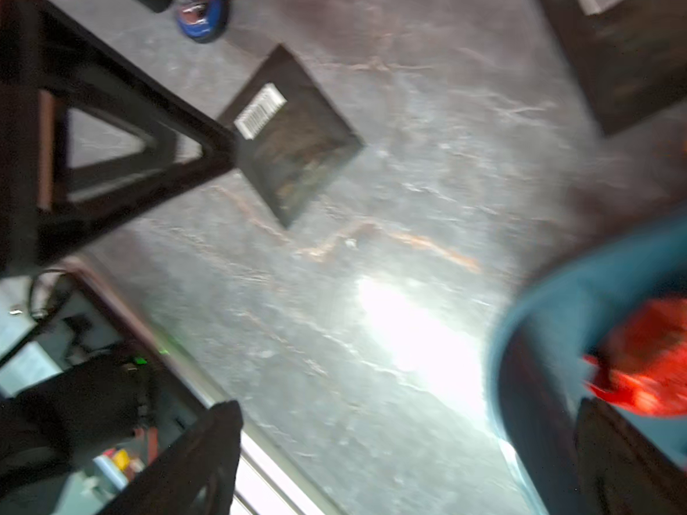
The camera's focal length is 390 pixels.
Does the end effector have to travel left to line up with the black packet at (x=648, y=25)?

No.

What is the up/down distance the TCP must travel in the tool frame to align with the black packet at (x=648, y=25) in millimetres? No need to be exact. Tell me briefly.

75mm up.

If the end effector travels 300mm straight along where it's pointed, does it stop short of the black packet at (x=648, y=25)?

No.

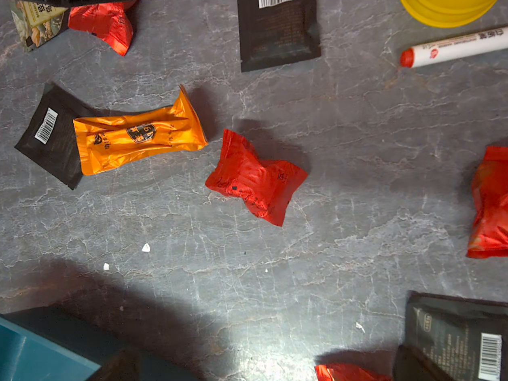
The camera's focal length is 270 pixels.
Does the end effector have to travel left to line up with the black packet at (x=463, y=333)?

No.

If the end effector travels 50mm straight along where it's pointed, does it stop short of the black packet at (x=463, y=333)?

Yes.

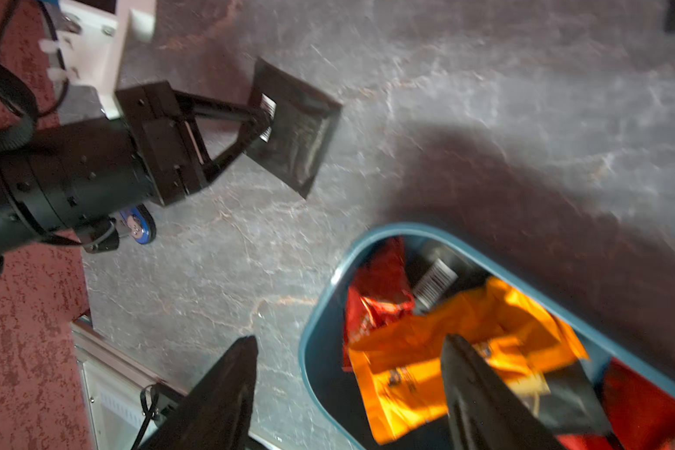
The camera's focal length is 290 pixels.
Does the end effector have to travel left to line up with the red pouch at (x=381, y=299)?

No.

If the end effector travels 200mm straight along where it's pointed, does it stop short of the white barcode label at (x=438, y=277)?

No.

